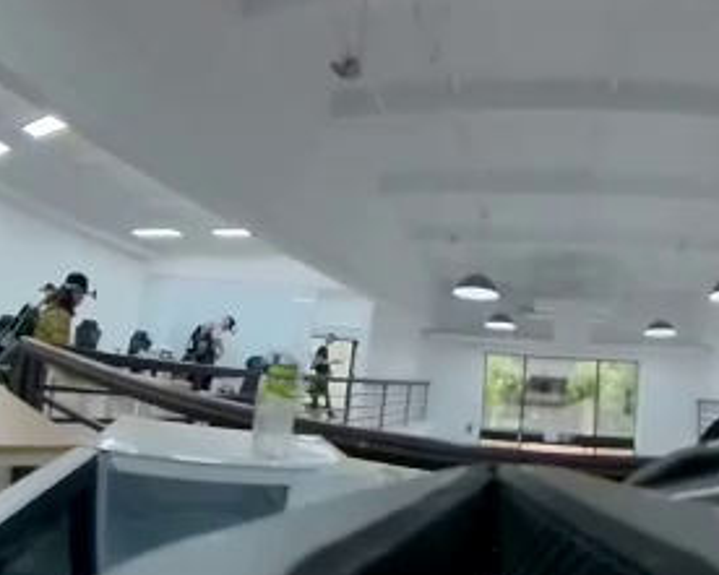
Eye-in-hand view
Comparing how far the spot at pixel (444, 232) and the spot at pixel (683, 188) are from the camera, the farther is the spot at pixel (444, 232).
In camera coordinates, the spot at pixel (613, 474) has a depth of 75 cm.
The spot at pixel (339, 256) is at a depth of 478 cm.
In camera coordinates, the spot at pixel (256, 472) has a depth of 63 cm.
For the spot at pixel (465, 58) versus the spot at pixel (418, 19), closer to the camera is the spot at pixel (418, 19).
